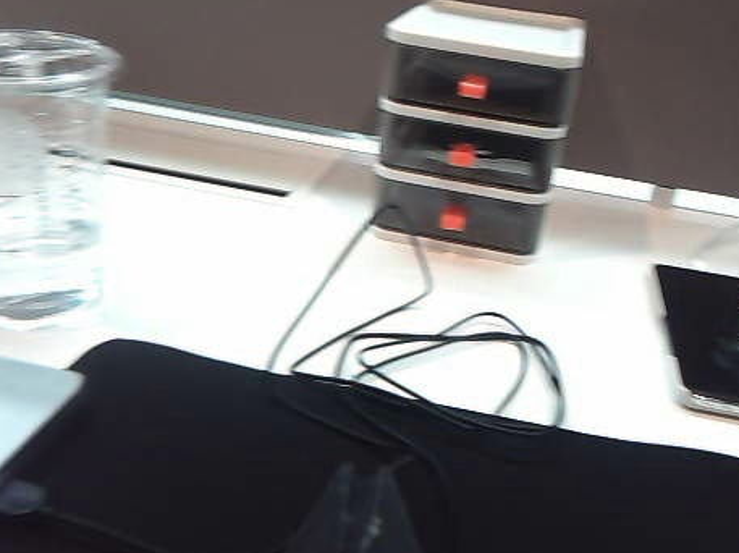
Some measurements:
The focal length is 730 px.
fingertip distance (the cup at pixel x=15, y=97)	32.0 cm
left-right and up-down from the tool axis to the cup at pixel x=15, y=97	left by 19.0 cm and down by 5.1 cm
